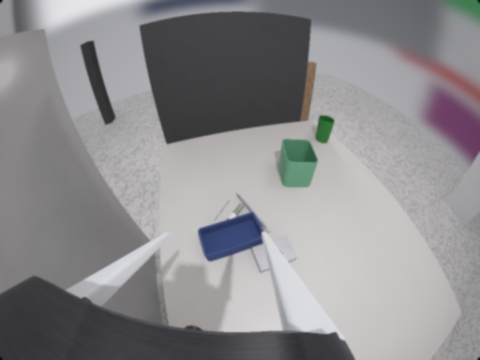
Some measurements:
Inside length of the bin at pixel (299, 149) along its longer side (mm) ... 99
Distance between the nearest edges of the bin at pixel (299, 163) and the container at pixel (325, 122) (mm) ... 157
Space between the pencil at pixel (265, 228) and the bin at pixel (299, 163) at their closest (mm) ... 116
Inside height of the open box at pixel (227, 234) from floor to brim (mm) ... 23
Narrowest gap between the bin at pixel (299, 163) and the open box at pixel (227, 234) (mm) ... 135
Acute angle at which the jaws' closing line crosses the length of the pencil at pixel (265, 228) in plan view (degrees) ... 58
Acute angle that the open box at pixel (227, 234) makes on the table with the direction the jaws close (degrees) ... 20
